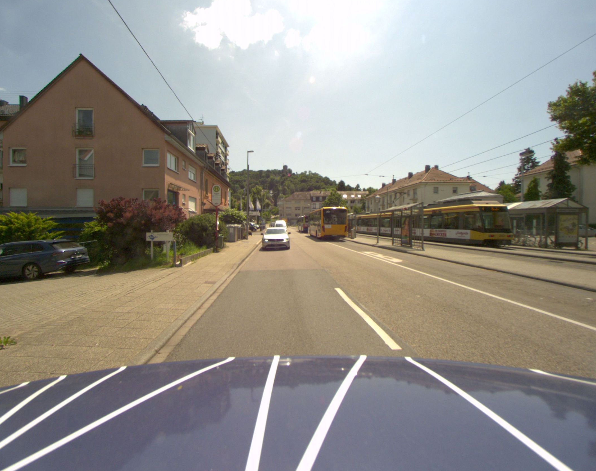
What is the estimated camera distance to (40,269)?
8426 mm

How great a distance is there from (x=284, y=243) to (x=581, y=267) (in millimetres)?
12735

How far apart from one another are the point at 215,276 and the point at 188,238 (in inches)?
240

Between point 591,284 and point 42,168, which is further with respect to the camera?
point 42,168

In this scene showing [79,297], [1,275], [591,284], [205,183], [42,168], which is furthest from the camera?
[205,183]

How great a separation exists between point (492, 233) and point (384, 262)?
36.7 ft

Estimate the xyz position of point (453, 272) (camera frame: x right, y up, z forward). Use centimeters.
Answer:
(506, -119, 896)

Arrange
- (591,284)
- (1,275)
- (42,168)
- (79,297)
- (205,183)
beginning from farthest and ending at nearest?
(205,183) → (42,168) → (1,275) → (591,284) → (79,297)

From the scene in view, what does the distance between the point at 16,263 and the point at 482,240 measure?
2404 centimetres

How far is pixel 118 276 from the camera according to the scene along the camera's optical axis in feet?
27.5

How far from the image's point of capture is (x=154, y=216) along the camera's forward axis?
945 centimetres

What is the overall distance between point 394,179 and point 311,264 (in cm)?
7354

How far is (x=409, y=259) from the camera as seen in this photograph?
465 inches

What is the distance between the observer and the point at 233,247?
55.9 ft

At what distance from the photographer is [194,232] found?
13.1m

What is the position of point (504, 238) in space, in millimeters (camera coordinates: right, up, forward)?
(12981, -168, 17503)

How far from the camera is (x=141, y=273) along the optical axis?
856 cm

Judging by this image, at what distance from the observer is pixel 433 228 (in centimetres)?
2238

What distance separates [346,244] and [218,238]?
10351 millimetres

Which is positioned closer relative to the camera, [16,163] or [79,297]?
[79,297]

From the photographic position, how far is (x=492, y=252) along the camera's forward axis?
1474 centimetres

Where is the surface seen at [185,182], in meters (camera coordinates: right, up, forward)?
(-9.39, 4.41, 20.31)

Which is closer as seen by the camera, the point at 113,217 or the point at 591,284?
the point at 591,284
